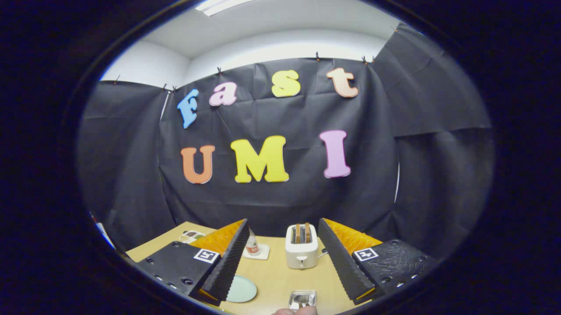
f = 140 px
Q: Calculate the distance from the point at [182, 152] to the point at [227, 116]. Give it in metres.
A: 0.503
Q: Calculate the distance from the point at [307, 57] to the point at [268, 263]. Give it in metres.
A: 1.608
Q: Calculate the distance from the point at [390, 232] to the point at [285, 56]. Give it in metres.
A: 1.778
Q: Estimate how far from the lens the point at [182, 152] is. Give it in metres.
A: 0.911
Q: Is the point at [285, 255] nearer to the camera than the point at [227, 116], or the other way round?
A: point at [285, 255]
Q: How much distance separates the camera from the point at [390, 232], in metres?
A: 0.618
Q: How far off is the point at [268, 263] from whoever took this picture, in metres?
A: 0.473
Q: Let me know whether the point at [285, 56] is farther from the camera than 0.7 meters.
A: Yes.
